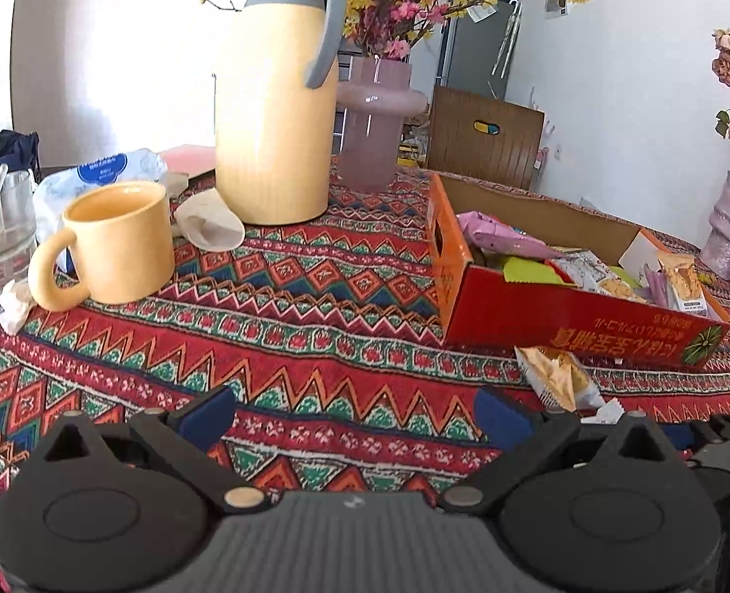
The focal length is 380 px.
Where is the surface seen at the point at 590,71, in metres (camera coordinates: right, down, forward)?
(1.129, -1.115, 1.365)

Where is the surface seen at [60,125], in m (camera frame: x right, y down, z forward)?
(-2.807, -1.597, 2.337)

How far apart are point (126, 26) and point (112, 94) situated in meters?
0.60

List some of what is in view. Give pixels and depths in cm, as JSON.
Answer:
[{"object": "wrapper", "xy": [561, 379], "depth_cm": 21.5}, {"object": "yellow mug", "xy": [119, 243], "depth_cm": 23.7}]

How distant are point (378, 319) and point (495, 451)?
13.6 centimetres

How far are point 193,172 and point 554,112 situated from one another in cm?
208.2

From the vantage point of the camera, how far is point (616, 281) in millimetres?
317

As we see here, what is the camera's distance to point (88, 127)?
2.39m

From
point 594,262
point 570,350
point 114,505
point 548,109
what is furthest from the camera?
point 548,109

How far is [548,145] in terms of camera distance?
1.90 m

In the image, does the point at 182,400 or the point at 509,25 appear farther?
the point at 509,25

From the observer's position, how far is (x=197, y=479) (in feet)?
0.20

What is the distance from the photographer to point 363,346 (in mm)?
267

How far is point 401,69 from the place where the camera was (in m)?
0.46

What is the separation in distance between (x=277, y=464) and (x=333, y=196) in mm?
394

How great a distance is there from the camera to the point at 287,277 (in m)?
0.33

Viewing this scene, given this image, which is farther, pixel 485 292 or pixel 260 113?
pixel 260 113

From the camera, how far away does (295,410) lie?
0.696ft
